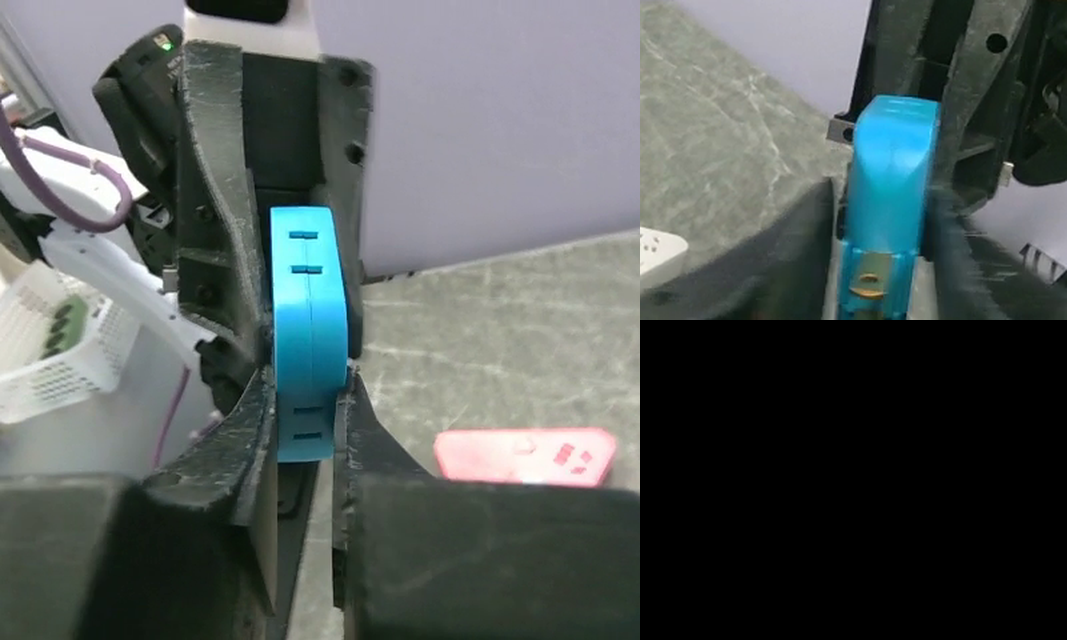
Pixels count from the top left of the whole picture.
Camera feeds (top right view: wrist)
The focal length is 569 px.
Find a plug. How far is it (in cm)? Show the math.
Location: (892, 184)
Opposite edges: (839, 236), (919, 247)
Size in pixels = sqrt((919 - 839)**2 + (247 - 236)**2) = 81 px
Real size ~ 1.7 cm
Depth = focal length * real size / size in pixels = 569 * 1.7 / 81 = 11.9 cm
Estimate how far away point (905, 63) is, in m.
0.192
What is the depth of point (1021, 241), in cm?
87.1
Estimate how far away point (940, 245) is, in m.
0.105
